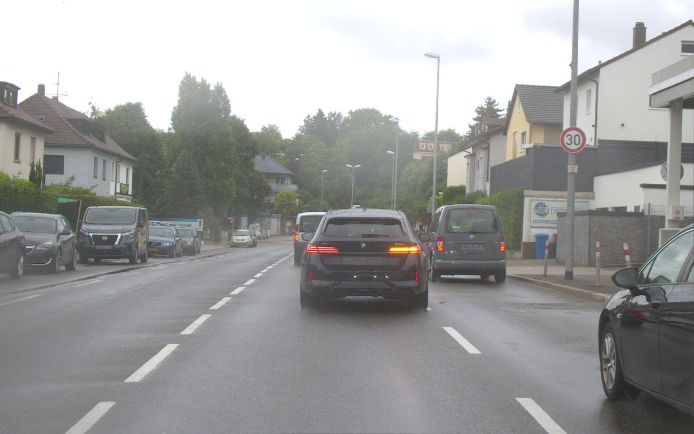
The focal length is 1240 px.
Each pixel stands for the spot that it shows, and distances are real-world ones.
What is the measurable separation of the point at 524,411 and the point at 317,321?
8256 millimetres

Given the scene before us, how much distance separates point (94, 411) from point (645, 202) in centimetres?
4017

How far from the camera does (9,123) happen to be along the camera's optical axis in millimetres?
63024

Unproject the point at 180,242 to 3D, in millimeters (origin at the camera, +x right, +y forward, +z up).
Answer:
(-7403, 55884, -1346)

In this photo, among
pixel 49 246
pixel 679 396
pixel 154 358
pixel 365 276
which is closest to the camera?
pixel 679 396

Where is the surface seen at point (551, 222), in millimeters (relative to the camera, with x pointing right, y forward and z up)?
(8874, 53302, -426)

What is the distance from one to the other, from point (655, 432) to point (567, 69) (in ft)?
67.2

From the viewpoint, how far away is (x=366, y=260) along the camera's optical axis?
56.3 ft

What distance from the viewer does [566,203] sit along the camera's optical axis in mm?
53331

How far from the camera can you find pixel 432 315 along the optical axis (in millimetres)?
17289

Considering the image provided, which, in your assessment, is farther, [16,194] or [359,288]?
[16,194]

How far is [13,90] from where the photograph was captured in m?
66.0

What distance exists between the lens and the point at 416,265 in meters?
17.2

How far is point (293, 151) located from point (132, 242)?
23718mm

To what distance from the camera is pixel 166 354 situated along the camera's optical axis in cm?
1227

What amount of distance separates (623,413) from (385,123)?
8.66 m

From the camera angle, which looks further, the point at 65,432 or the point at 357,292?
the point at 357,292

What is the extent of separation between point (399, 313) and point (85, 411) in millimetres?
8814

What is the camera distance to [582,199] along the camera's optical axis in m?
53.4

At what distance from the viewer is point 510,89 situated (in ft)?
93.0

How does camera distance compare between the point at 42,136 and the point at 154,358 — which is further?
the point at 42,136

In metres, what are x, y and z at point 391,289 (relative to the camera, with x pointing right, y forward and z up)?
(0.64, 17.08, -1.06)

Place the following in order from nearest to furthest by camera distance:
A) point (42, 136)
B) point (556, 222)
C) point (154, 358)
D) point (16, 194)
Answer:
point (154, 358) < point (16, 194) < point (556, 222) < point (42, 136)
